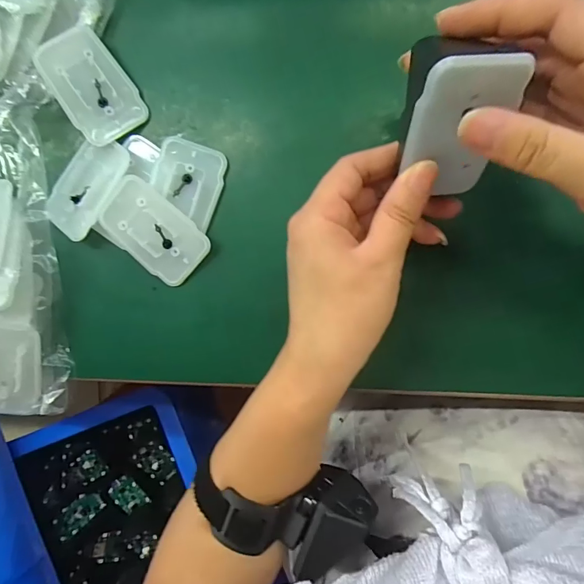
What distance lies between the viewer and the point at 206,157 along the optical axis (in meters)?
0.270

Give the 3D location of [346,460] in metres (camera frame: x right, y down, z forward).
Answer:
(0.044, 0.137, 0.341)

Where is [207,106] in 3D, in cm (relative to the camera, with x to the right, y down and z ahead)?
(-5.4, -11.9, 27.0)

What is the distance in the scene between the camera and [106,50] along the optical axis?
0.266 meters

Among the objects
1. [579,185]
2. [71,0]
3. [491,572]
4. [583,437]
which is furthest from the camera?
[583,437]

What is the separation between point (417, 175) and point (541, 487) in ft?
0.694

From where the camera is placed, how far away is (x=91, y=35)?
0.262 m

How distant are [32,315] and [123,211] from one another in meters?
0.093

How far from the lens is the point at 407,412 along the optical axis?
1.101 feet

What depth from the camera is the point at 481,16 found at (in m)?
0.171

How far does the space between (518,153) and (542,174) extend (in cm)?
1.3

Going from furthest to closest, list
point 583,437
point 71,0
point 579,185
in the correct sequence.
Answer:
point 583,437 → point 71,0 → point 579,185

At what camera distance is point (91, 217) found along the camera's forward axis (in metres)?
0.276

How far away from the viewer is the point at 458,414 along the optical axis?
31.9 centimetres

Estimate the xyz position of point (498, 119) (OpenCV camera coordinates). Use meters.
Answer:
(0.079, -0.066, 0.161)

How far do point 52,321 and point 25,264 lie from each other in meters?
0.041

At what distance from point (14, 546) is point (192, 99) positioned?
1.447ft

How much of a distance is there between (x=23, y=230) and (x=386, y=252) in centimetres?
23.5

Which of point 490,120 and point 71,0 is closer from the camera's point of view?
point 490,120

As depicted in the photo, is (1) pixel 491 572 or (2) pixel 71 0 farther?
(2) pixel 71 0

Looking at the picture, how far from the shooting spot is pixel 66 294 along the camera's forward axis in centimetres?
28.3

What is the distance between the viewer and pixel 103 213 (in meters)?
0.272
